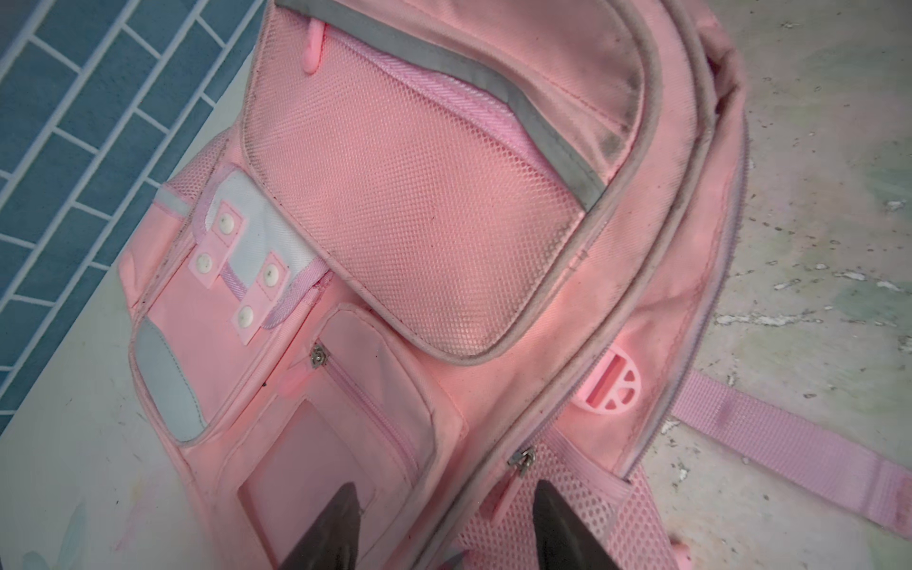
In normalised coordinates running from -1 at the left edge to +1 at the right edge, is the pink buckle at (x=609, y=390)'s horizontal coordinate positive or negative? Positive
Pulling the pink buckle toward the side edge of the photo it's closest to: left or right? Right
